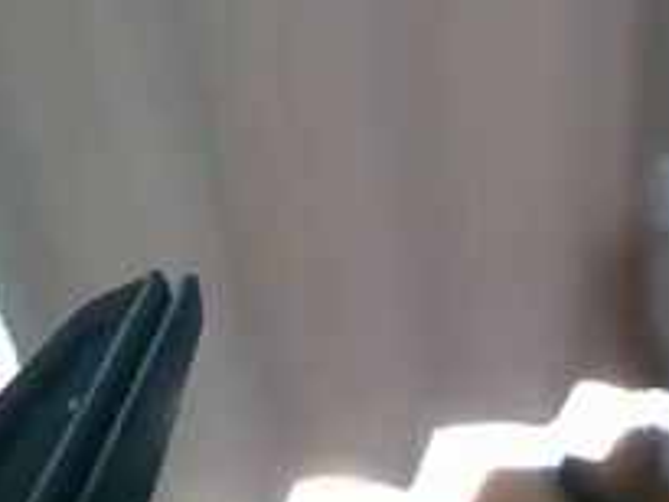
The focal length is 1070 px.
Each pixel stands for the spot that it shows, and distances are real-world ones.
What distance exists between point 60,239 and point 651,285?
64.2 centimetres

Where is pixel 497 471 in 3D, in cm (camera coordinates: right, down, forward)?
(19.8, 26.6, 128.0)

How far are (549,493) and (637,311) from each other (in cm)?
24.1

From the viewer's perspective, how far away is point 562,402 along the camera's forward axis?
4.187ft

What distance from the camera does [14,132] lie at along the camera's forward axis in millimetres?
903

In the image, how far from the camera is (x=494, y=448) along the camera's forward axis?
4.197 ft

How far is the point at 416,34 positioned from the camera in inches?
37.55

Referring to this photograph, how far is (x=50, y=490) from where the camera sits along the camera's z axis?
5.26 inches

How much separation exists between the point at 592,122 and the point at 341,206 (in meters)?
0.272

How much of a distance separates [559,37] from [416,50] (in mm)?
148

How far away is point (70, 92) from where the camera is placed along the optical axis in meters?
0.900

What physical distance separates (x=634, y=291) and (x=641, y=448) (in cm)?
20.8

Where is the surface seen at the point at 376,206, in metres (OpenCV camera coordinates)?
(0.043, -0.041, 1.028)

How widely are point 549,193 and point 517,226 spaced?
4.7cm

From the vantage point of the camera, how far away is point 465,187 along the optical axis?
107.0cm

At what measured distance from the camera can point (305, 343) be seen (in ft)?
3.605

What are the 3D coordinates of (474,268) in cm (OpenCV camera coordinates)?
(14.9, 1.8, 112.7)

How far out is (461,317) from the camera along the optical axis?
3.785 ft
